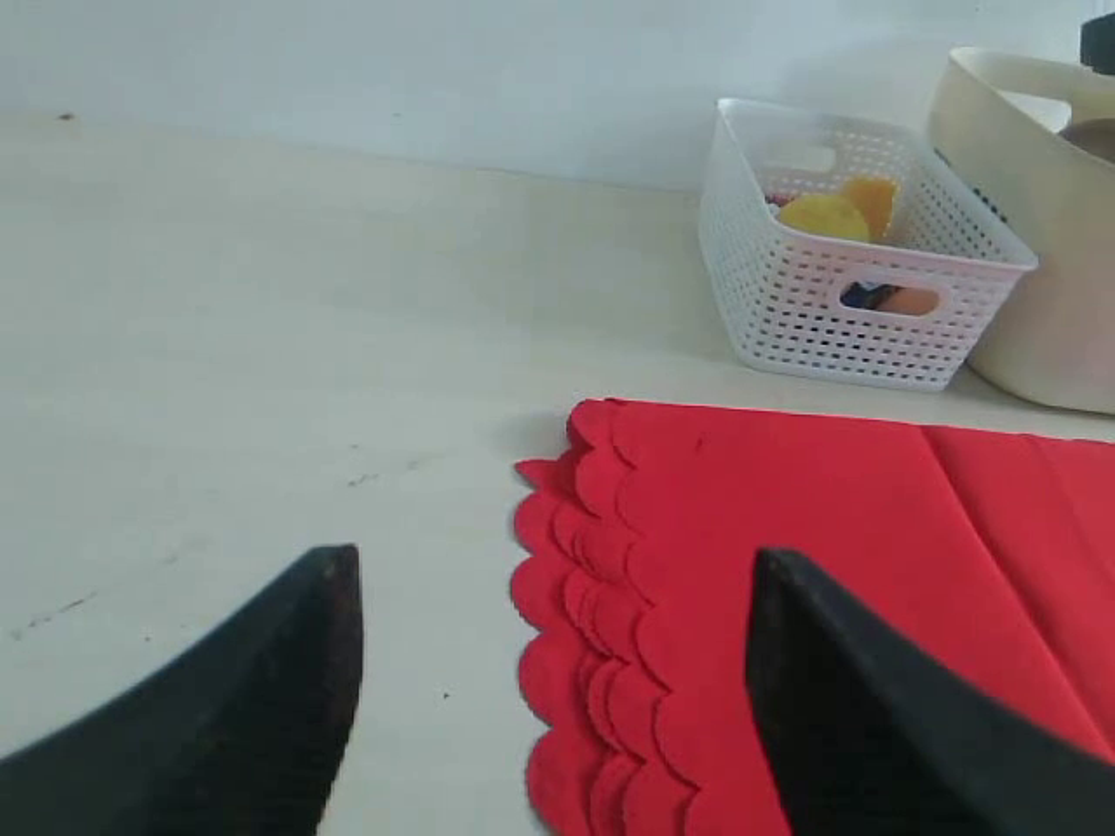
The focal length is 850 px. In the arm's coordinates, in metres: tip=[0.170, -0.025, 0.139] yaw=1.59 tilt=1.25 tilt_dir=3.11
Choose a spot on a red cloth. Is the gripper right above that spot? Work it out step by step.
Red cloth: at (973, 535)
Spot straight below the gripper: below the picture
Gap right in the picture ≈ 0.219 m
Gap up in the picture ≈ 0.188 m
Picture right, in the arm's axes = (cos(yaw), sin(yaw)) = (cos(1.59), sin(1.59)) = (-0.019, 1.000)
Picture up, in the arm's axes = (-sin(yaw), cos(yaw)) = (-1.000, -0.019)
Move = gap right × picture right + gap up × picture up = 0.219 × (-0.019, 1.000) + 0.188 × (-1.000, -0.019) = (-0.192, 0.215) m
Goal = tip + move = (0.170, -0.025) + (-0.192, 0.215) = (-0.022, 0.190) m
Length of the move = √((-0.192)² + 0.215²) = 0.288 m
Lined up (within 0.02 m)? 0.288 ≥ 0.02, so no
